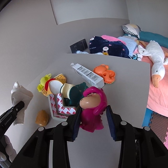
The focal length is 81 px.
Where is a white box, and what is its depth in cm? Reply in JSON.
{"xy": [87, 74], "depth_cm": 22.8}
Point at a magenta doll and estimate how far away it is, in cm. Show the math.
Pixel: (93, 105)
Edges: (81, 107), (104, 111)
Apparent size = √((104 − 81)² + (111 − 107)²) = 23 px
Actual size ≈ 3.0 cm
Depth = focal length × actual size ÷ apparent size = 81 × 3.0 ÷ 23 = 10.6 cm
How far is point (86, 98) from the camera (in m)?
0.105
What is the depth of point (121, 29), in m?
1.210
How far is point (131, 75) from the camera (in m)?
0.232
